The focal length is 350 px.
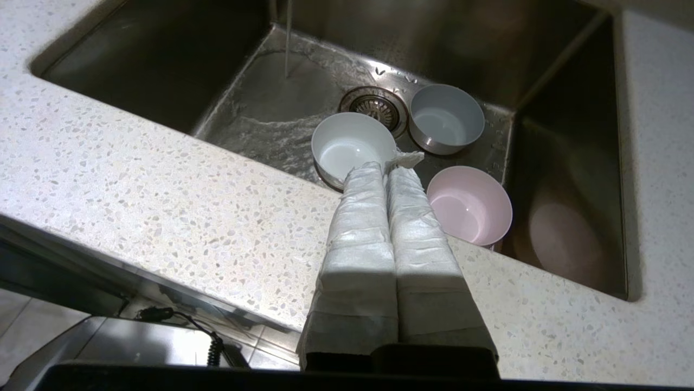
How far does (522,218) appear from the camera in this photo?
1.587 feet

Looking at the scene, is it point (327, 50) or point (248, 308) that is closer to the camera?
point (248, 308)

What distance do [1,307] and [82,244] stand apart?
3.773 ft

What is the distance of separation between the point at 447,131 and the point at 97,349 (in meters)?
0.859

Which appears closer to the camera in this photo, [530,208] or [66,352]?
[530,208]

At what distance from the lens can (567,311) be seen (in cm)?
23.3

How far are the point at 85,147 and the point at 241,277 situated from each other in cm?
14.3

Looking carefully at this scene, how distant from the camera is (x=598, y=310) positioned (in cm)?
23.7

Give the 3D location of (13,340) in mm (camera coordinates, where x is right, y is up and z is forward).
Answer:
(-911, -393, 937)

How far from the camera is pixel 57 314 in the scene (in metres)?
0.977

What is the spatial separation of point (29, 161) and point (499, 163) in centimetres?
60.3

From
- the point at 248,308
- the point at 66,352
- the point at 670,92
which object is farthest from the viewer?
the point at 66,352

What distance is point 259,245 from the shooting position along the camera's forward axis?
224 mm

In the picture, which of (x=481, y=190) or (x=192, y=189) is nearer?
(x=192, y=189)

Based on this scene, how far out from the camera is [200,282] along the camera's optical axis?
0.690ft

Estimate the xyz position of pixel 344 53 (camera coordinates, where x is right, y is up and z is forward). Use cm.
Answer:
(-0.6, 26.4, 64.1)

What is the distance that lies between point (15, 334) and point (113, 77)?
3.350ft

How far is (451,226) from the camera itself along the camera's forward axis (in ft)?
1.760

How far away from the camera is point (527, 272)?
0.242m

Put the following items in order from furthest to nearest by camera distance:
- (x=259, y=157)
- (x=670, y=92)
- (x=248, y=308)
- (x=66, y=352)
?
(x=66, y=352) > (x=259, y=157) > (x=670, y=92) > (x=248, y=308)

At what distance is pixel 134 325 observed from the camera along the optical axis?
78.4 cm

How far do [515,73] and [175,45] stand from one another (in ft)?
1.697

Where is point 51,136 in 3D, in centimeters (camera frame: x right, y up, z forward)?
(-20.5, 4.2, 23.8)
